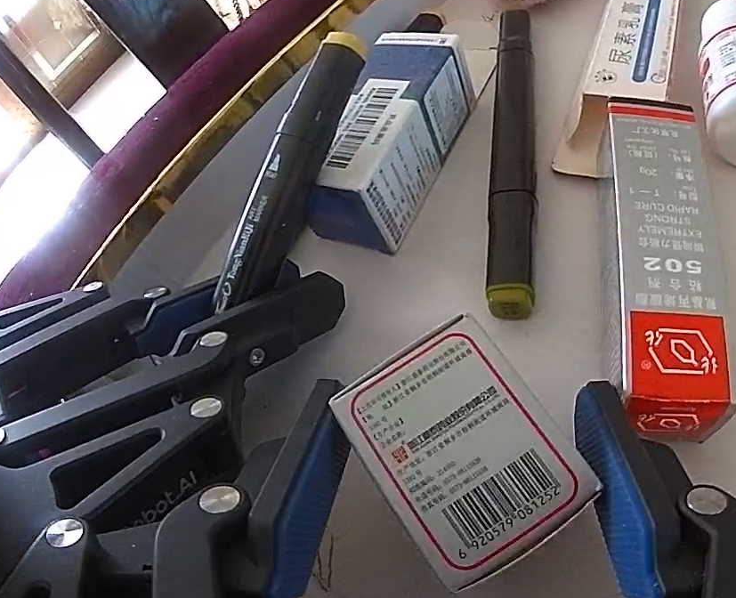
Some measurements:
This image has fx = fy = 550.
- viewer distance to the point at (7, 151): 2503 mm.
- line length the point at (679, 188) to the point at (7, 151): 3274 mm.
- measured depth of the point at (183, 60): 614 mm.
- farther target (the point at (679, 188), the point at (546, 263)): The point at (546, 263).
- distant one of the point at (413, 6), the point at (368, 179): The point at (413, 6).
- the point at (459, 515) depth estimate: 93 mm.
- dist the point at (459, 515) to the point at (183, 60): 666 mm.
